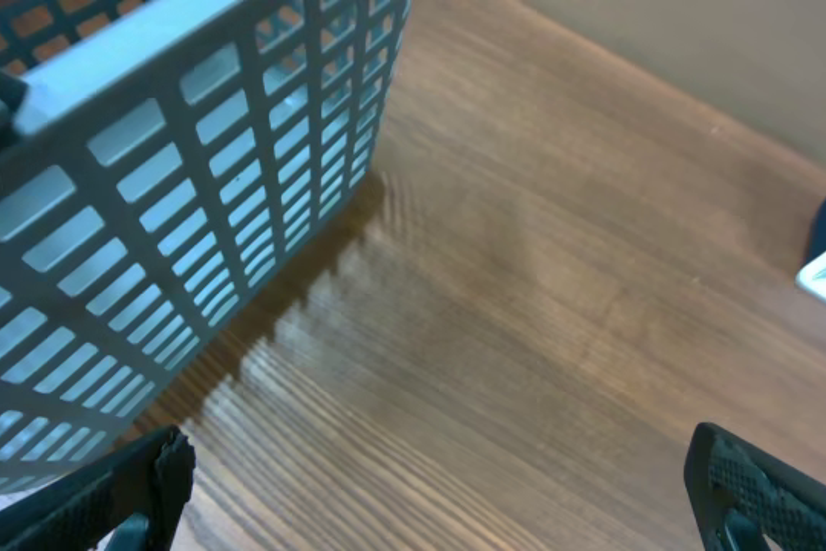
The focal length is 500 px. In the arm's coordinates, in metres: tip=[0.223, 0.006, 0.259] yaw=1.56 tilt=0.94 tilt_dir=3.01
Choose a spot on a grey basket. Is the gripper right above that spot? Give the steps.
Grey basket: at (182, 158)
Spot straight below the gripper: (371, 506)
Gap right in the image: about -0.089 m
Gap up in the image: about 0.114 m
Image right, in the arm's axes = (cos(yaw), sin(yaw)) = (cos(1.56), sin(1.56)) = (0.011, 1.000)
Image up, in the arm's axes = (-sin(yaw), cos(yaw)) = (-1.000, 0.011)
Move = gap right * image right + gap up * image up = -0.089 * (0.011, 1.000) + 0.114 * (-1.000, 0.011) = (-0.115, -0.088) m
Goal = tip + move = (0.223, 0.006) + (-0.115, -0.088) = (0.108, -0.082) m
Length of the move = sqrt((-0.115)^2 + (-0.088)^2) = 0.145 m
Lined up (within 0.02 m)? 0.145 >= 0.02, so no
